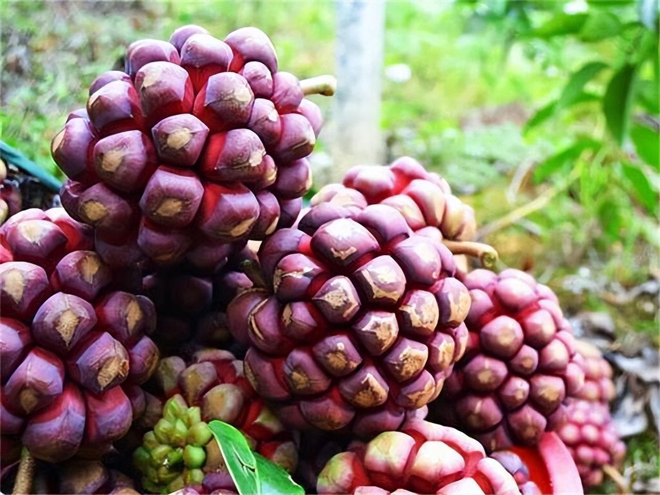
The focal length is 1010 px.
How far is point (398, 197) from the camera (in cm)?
47.5
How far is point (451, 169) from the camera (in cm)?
85.4
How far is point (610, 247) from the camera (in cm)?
84.5
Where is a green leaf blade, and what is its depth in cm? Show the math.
Position in the image: (563, 158)
Opposite edges: (533, 177), (594, 139)
Span in the image = √((594 − 533)² + (177 − 139)²) = 72 px
True span ≈ 5.5 cm
Distance = focal length × true span ÷ span in the image = 1010 × 5.5 ÷ 72 = 77.2 cm
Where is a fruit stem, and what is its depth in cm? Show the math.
Position in the image: (474, 250)
Opposite edges: (442, 240), (497, 258)
Span in the image = √((497 − 442)² + (258 − 240)²) = 58 px
True span ≈ 2.8 cm
Distance = focal length × true span ÷ span in the image = 1010 × 2.8 ÷ 58 = 48.8 cm
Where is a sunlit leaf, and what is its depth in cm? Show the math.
Position in the image: (619, 101)
Opposite edges: (616, 141), (626, 64)
Span in the image = √((626 − 616)² + (141 − 64)²) = 78 px
True span ≈ 5.6 cm
Distance = focal length × true span ÷ span in the image = 1010 × 5.6 ÷ 78 = 72.5 cm
